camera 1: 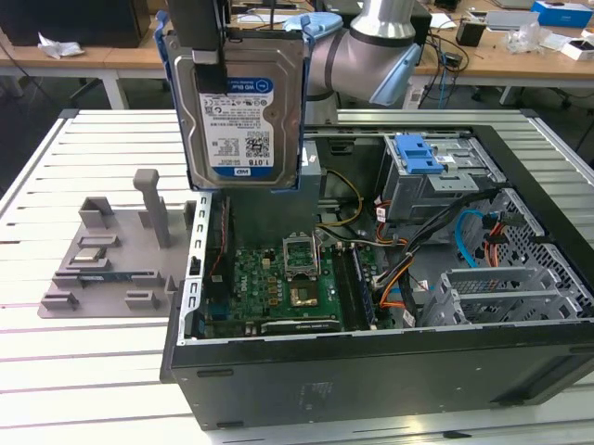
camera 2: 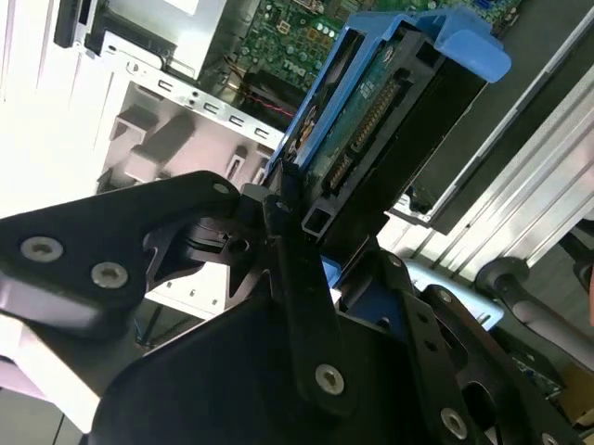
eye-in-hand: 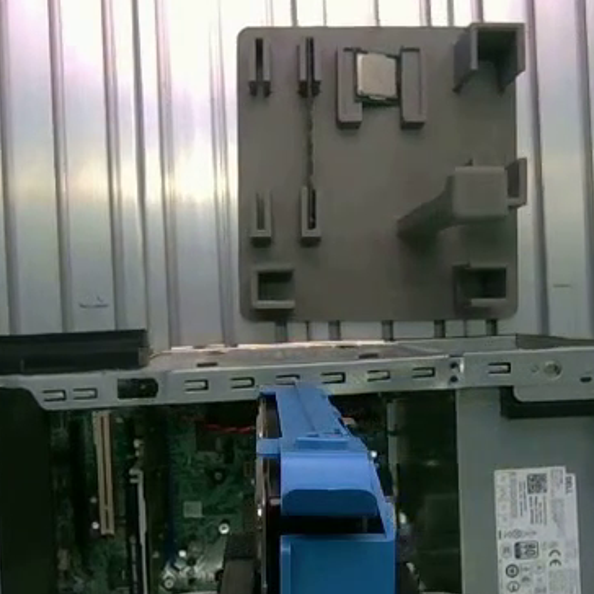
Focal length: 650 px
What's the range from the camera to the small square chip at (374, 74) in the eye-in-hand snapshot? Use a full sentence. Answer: The small square chip at (374, 74) in the eye-in-hand snapshot sits 470 mm from the camera.
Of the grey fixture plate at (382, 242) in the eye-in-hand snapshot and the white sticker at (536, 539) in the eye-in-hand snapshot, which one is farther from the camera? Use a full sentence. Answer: Of the white sticker at (536, 539) in the eye-in-hand snapshot and the grey fixture plate at (382, 242) in the eye-in-hand snapshot, the one with the larger depth is the grey fixture plate.
